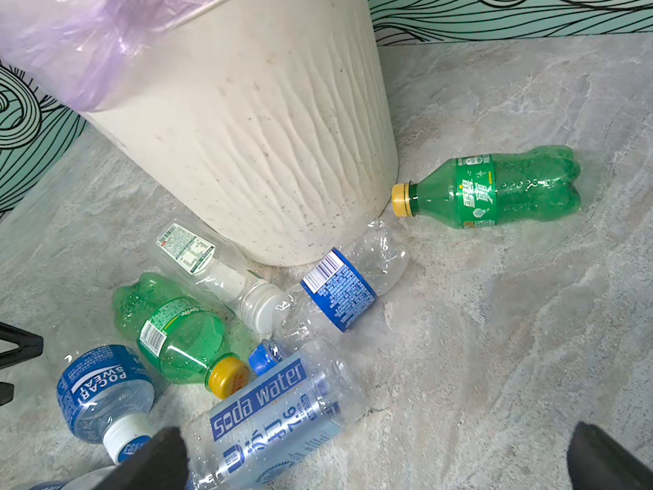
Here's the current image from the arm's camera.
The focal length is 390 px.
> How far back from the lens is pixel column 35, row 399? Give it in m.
0.450 meters.
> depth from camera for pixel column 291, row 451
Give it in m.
0.282 meters.
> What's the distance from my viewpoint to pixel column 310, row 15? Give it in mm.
235 millimeters.
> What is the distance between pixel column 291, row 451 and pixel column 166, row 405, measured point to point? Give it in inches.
6.3 inches.
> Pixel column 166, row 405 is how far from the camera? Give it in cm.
38.7 centimeters.
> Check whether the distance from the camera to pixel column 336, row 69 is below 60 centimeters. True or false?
True.
